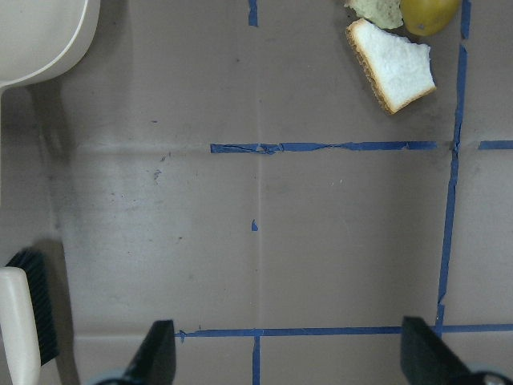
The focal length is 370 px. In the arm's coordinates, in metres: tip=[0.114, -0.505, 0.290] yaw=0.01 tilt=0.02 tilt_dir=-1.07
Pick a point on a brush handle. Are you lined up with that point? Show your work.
Brush handle: pixel (17, 312)
Spot straight below the gripper: (266, 208)
Gap right in the image ≈ -0.285 m
Gap up in the image ≈ -0.102 m
Image right, in the arm's axes = (cos(yaw), sin(yaw)) = (cos(0.01), sin(0.01)) = (1.000, 0.010)
Image up, in the arm's axes = (-sin(yaw), cos(yaw)) = (-0.010, 1.000)
Move = gap right × image right + gap up × image up = -0.285 × (1.000, 0.010) + (-0.102) × (-0.010, 1.000) = (-0.284, -0.105) m
Target = tip + move = (0.114, -0.505) + (-0.284, -0.105) = (-0.170, -0.610) m
Length of the move = √((-0.284)² + (-0.105)²) = 0.303 m
Lined up (within 0.02 m)? 0.303 ≥ 0.02, so no
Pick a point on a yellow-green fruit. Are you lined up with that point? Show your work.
Yellow-green fruit: pixel (425, 16)
Spot straight below the gripper: (266, 208)
Gap right in the image ≈ 0.159 m
Gap up in the image ≈ 0.200 m
Image right, in the arm's axes = (cos(yaw), sin(yaw)) = (cos(0.01), sin(0.01)) = (1.000, 0.010)
Image up, in the arm's axes = (-sin(yaw), cos(yaw)) = (-0.010, 1.000)
Move = gap right × image right + gap up × image up = 0.159 × (1.000, 0.010) + 0.200 × (-0.010, 1.000) = (0.157, 0.202) m
Target = tip + move = (0.114, -0.505) + (0.157, 0.202) = (0.271, -0.303) m
Length of the move = √(0.157² + 0.202²) = 0.256 m
Lined up (within 0.02 m)? 0.256 ≥ 0.02, so no
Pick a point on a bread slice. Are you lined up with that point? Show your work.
Bread slice: pixel (394, 63)
Spot straight below the gripper: (266, 208)
Gap right in the image ≈ 0.144 m
Gap up in the image ≈ 0.163 m
Image right, in the arm's axes = (cos(yaw), sin(yaw)) = (cos(0.01), sin(0.01)) = (1.000, 0.010)
Image up, in the arm's axes = (-sin(yaw), cos(yaw)) = (-0.010, 1.000)
Move = gap right × image right + gap up × image up = 0.144 × (1.000, 0.010) + 0.163 × (-0.010, 1.000) = (0.142, 0.164) m
Target = tip + move = (0.114, -0.505) + (0.142, 0.164) = (0.256, -0.341) m
Length of the move = √(0.142² + 0.164²) = 0.217 m
Lined up (within 0.02 m)? 0.217 ≥ 0.02, so no
